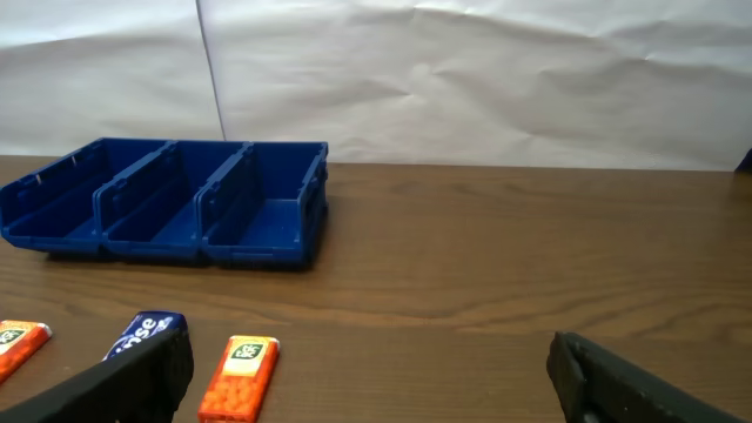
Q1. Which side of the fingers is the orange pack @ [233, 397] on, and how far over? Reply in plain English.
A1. That's 3.7in left.

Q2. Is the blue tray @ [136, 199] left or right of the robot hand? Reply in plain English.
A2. Should be left.

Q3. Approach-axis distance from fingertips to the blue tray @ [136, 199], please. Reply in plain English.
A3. Roughly 9.7in.

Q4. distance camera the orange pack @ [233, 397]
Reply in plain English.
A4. The camera is 9.4in from the orange pack @ [233, 397].

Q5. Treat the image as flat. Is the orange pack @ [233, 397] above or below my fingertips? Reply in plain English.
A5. The orange pack @ [233, 397] appears below the fingertips in the image.

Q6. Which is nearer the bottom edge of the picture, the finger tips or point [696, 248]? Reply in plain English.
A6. The finger tips are nearer the bottom of the picture than point [696, 248].

